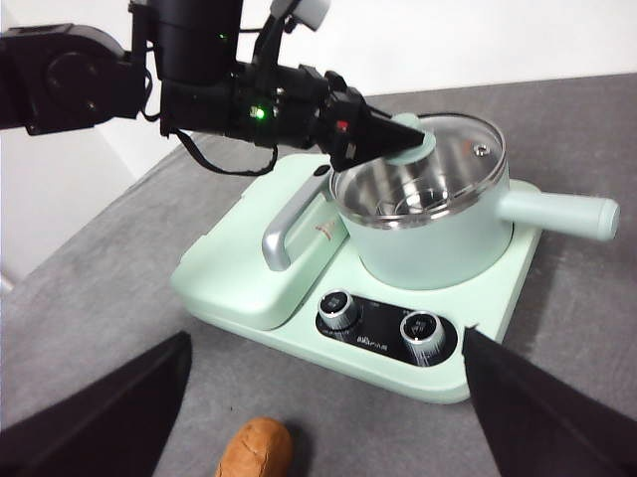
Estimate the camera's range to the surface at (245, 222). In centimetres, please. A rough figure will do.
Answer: 54 cm
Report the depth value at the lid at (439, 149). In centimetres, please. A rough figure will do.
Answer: 39 cm
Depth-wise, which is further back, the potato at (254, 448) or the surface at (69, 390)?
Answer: The surface at (69, 390)
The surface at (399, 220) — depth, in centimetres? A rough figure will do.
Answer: 36 cm
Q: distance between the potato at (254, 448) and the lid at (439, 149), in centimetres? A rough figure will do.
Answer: 29 cm
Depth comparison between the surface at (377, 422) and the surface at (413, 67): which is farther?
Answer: The surface at (413, 67)
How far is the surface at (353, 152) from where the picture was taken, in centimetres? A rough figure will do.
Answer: 37 cm
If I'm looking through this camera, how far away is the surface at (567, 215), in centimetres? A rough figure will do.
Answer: 34 cm
